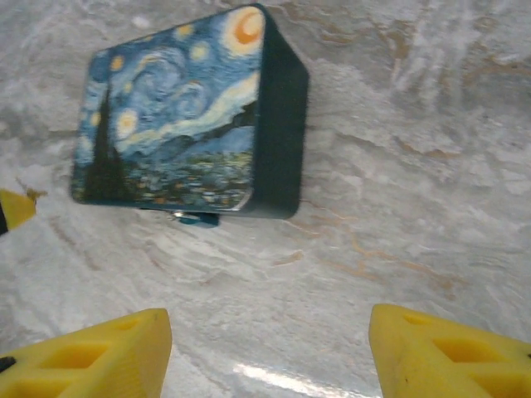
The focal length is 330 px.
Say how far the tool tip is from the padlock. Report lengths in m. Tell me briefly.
I'd put it at 0.174 m.
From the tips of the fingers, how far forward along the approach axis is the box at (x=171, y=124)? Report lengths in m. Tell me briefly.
About 0.146 m along the axis.
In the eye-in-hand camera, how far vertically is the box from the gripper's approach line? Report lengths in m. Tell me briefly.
I'd say 0.023 m up.
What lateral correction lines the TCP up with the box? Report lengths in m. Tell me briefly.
Close to 0.065 m to the left.
